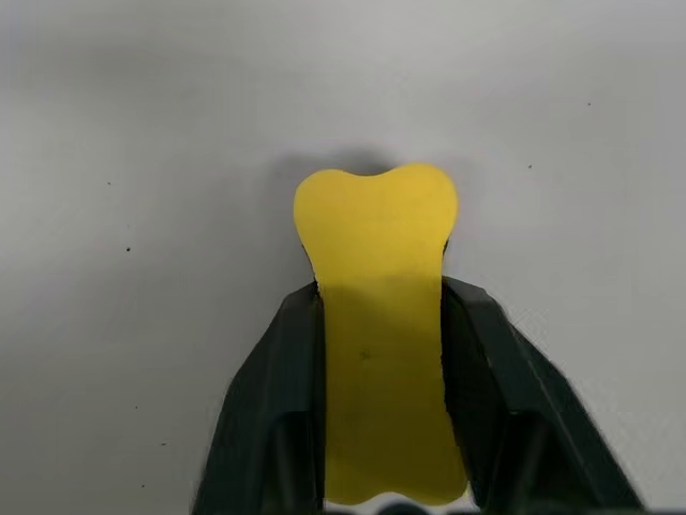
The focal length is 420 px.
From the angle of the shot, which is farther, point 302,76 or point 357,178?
point 302,76

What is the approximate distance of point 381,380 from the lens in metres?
0.083

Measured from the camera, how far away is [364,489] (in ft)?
0.272

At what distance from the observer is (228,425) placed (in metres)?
0.061

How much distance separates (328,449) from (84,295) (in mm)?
69

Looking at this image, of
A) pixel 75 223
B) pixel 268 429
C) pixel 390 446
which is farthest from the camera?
pixel 75 223

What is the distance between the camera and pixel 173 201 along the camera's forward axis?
0.106 meters

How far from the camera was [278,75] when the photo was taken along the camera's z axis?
0.111m

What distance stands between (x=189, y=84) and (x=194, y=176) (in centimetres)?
2.4

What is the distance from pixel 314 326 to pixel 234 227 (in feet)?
0.144

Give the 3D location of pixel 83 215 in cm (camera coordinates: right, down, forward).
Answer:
(-6.3, -1.0, 10.4)

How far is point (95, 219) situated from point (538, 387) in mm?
103

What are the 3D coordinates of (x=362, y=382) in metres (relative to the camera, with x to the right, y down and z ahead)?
(0.005, 0.025, 0.083)

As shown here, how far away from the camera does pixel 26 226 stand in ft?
0.335

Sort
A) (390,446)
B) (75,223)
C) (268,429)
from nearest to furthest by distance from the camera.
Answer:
(268,429) → (390,446) → (75,223)

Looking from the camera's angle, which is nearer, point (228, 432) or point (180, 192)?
point (228, 432)

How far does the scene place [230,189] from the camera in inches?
4.24

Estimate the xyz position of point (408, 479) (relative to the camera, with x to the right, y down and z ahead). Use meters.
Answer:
(0.014, 0.043, 0.082)

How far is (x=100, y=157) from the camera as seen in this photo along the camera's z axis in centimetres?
10.5

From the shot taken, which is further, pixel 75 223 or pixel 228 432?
pixel 75 223

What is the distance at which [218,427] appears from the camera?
0.203 feet

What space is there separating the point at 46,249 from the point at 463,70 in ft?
0.391
